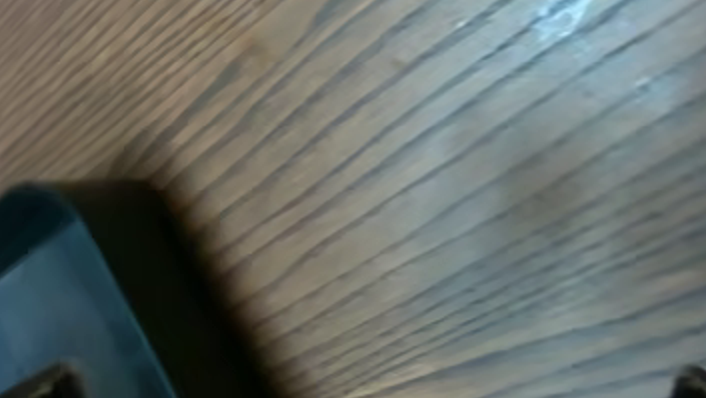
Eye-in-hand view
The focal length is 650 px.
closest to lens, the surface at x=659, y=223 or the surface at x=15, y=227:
the surface at x=659, y=223
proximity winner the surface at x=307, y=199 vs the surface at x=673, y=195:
the surface at x=673, y=195
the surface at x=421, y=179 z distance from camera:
197 mm
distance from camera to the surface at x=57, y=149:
265 mm
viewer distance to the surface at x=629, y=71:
164 mm
